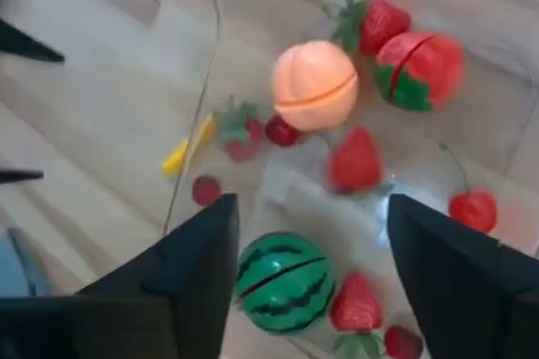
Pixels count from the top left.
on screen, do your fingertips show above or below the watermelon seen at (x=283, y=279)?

Above.

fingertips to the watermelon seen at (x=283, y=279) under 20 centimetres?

Yes.

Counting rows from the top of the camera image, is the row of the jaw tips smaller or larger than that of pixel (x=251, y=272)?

Smaller.

